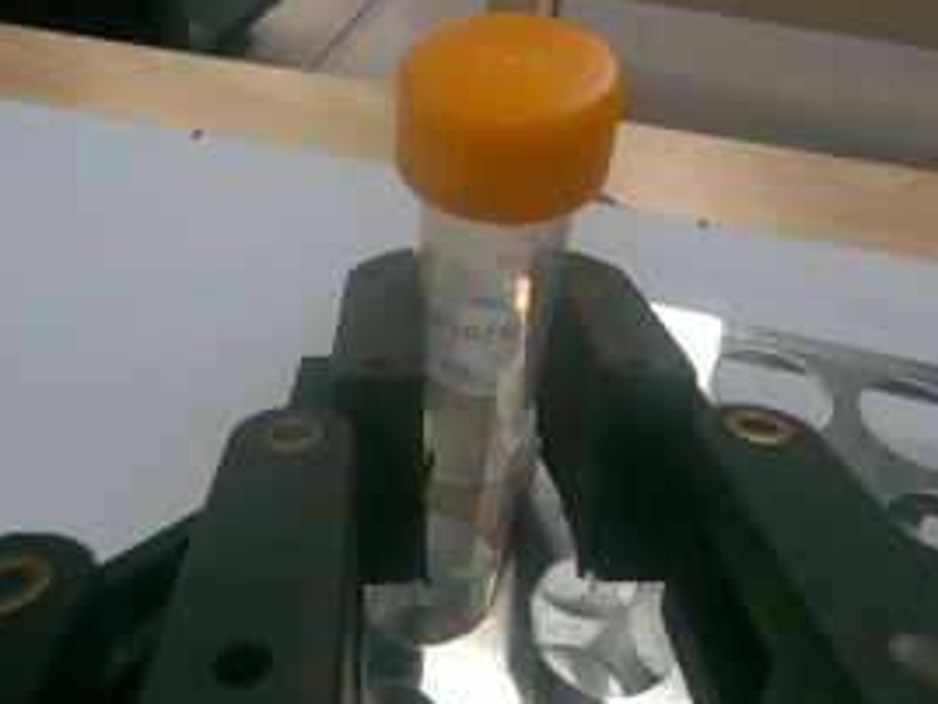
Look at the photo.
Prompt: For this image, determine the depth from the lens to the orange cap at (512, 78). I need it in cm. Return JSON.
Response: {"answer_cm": 6.0}

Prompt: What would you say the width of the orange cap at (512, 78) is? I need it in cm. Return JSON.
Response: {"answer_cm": 1.8}

